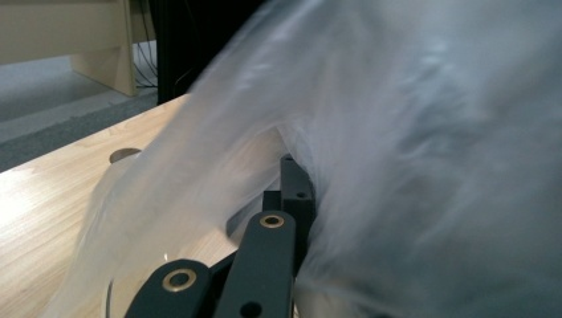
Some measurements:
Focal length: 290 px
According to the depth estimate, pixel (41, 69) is 189.0 centimetres from the camera.
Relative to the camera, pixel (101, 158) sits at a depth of 41.6 centimetres.
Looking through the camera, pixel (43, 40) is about 134.0 centimetres away.
